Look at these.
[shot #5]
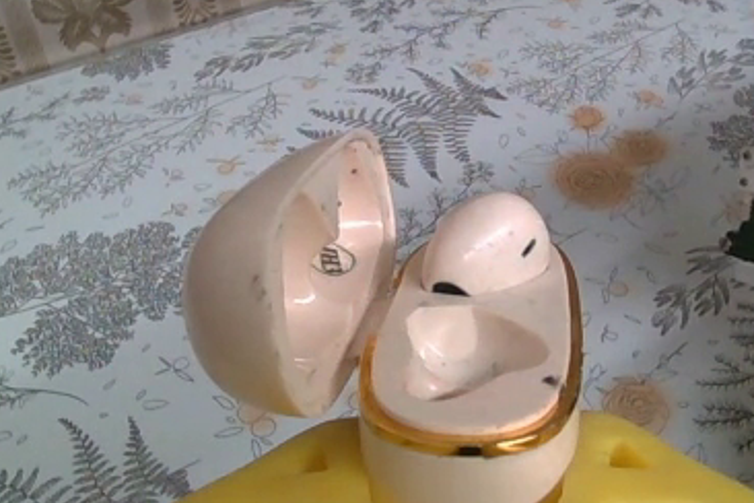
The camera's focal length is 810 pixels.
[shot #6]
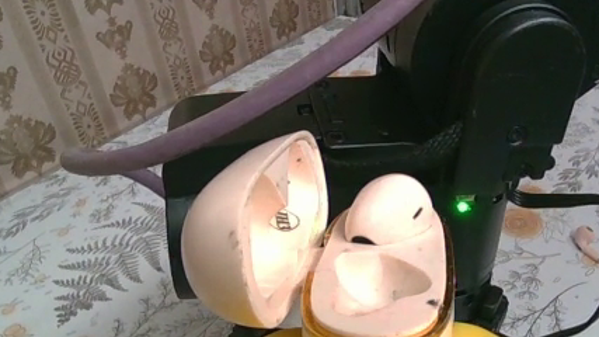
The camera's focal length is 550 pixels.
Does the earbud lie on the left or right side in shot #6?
right
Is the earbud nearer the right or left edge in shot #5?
right
